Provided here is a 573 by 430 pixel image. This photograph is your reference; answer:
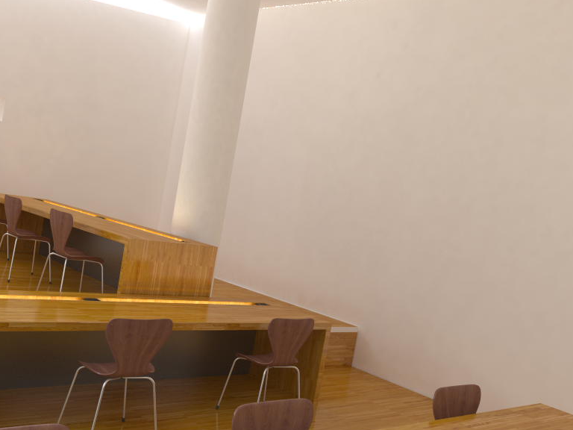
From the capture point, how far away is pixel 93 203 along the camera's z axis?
8.14 meters

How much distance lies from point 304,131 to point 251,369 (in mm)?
2769

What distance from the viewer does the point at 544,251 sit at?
4982 mm

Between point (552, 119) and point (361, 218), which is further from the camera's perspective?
point (361, 218)

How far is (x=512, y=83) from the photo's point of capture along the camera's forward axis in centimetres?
533

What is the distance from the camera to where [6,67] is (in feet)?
23.7

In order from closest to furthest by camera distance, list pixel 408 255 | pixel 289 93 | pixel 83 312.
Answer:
pixel 83 312
pixel 408 255
pixel 289 93

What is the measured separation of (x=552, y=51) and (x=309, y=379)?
10.0 feet

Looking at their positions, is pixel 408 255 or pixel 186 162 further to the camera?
pixel 408 255

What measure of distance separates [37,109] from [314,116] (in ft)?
10.6

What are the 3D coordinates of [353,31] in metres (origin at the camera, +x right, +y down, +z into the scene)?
(0.66, -1.81, 6.62)

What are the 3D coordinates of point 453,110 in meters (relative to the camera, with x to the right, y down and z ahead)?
(1.41, -0.88, 5.69)

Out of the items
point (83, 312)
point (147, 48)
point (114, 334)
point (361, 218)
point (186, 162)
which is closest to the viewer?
point (114, 334)

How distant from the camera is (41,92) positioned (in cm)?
753

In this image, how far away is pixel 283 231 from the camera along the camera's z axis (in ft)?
23.1

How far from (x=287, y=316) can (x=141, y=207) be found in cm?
443

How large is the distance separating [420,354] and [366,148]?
77.4 inches

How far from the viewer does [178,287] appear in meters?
4.74

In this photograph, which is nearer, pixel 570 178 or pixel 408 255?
pixel 570 178

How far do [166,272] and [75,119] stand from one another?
3.93 m

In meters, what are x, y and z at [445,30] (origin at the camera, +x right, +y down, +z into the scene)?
(1.37, -1.60, 5.83)

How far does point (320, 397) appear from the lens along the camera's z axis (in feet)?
16.2

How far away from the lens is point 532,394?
16.1ft
